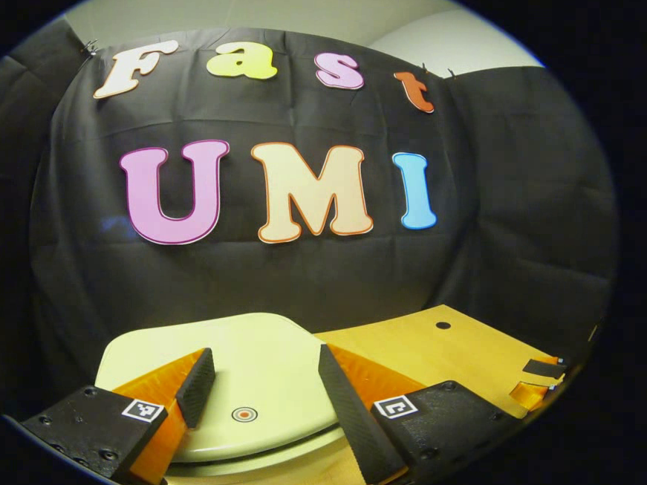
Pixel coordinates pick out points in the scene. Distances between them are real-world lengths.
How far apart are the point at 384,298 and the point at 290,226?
0.41 metres

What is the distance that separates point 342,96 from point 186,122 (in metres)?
0.46

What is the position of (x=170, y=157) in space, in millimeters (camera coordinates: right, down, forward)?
(-348, -237, 445)

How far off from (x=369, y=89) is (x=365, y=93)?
3.5 cm

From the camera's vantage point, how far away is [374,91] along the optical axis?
641mm

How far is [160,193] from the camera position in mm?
450

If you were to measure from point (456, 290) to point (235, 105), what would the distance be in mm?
1079

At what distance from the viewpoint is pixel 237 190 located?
523 mm

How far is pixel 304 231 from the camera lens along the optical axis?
605 mm

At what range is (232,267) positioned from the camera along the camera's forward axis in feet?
1.80

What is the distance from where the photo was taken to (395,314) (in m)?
0.79

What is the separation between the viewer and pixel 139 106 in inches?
14.99

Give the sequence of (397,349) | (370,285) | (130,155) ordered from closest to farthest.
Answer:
(130,155) → (397,349) → (370,285)

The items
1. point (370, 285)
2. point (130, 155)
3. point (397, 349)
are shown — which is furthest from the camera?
point (370, 285)

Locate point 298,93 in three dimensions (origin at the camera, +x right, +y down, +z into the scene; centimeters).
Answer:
(-3.8, -47.3, 54.8)

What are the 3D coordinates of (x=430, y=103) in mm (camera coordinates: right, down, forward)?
(480, -617, 739)

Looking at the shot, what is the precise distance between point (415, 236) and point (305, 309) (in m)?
0.44

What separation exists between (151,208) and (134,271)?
192 mm

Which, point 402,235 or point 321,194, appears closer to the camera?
point 321,194

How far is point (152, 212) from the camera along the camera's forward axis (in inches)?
17.61

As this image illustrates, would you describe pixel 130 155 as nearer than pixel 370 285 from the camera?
Yes

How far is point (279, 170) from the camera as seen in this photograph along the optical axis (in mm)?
556

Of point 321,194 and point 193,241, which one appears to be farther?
point 321,194
